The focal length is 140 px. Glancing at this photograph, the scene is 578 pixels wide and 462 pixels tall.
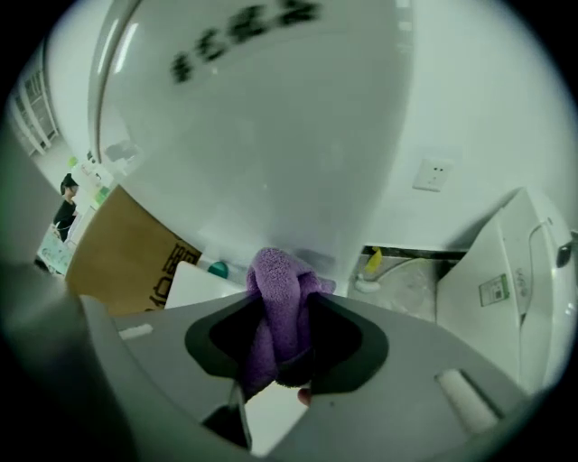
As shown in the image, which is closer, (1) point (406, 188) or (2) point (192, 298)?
(2) point (192, 298)

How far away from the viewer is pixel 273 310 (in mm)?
83

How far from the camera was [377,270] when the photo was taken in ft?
1.810

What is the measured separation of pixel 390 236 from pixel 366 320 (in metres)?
0.526

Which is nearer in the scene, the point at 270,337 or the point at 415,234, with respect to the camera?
the point at 270,337

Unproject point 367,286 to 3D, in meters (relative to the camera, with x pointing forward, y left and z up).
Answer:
(0.502, -0.329, -0.251)

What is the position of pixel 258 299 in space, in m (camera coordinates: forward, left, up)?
(0.084, 0.020, -0.048)

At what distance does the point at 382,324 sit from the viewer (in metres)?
0.048

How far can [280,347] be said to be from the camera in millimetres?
78

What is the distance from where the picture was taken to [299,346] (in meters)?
0.082

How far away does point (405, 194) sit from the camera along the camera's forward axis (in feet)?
0.955

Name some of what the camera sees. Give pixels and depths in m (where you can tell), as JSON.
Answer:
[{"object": "purple cloth", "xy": [275, 280], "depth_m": 0.086}, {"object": "toilet", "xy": [271, 135]}]

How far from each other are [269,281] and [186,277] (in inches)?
11.04

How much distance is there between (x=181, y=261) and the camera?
0.985ft

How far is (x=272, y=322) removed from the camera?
3.24 inches

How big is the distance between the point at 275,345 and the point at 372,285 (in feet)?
1.922

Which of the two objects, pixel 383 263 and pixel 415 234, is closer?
pixel 415 234

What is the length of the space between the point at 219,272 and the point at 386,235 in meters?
0.552
